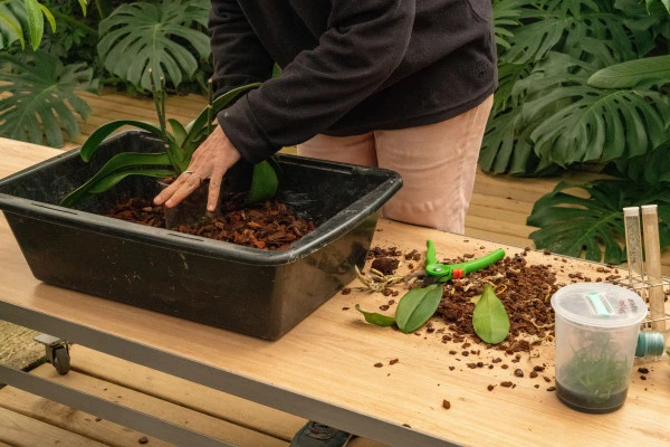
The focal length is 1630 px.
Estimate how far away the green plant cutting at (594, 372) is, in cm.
216.3
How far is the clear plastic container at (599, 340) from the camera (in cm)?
216.6
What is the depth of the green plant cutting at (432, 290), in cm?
240.2
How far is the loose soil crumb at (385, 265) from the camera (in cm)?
254.6
